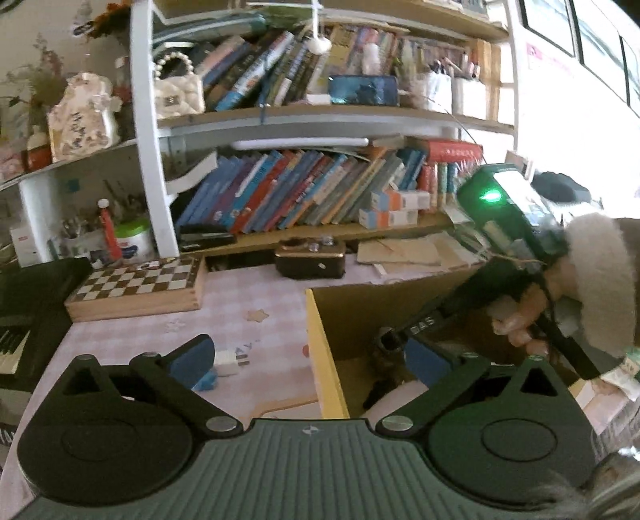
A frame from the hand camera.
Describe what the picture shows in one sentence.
A hand holds a black handheld device with a glowing green light over an open cardboard box on a table, with shelves of books behind and a dark gripper in the foreground.
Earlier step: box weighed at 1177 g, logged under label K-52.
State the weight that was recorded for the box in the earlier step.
1177 g
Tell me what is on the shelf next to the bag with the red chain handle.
The handle is white and beaded, not a red chain; books are beside it.
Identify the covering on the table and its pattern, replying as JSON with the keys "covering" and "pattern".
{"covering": "tablecloth", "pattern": "checked"}
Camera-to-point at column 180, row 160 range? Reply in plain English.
In camera coordinates, the point at column 180, row 160 has a depth of 74.4 cm.
